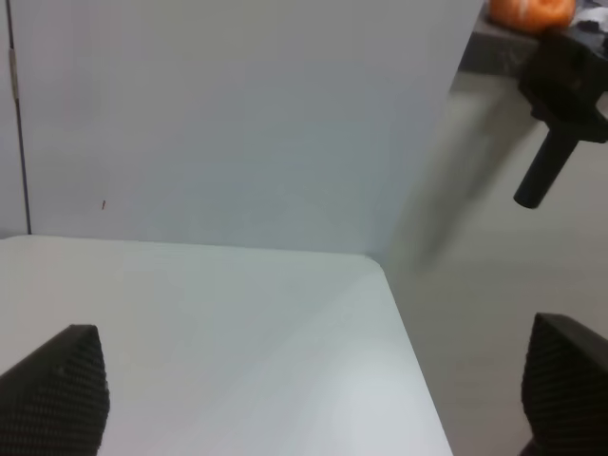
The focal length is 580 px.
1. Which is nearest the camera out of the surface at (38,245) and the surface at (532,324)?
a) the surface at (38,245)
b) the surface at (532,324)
a) the surface at (38,245)
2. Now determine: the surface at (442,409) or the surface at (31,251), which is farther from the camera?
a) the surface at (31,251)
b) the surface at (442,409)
b) the surface at (442,409)
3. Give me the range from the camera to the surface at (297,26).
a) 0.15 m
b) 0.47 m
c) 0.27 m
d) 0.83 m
b) 0.47 m
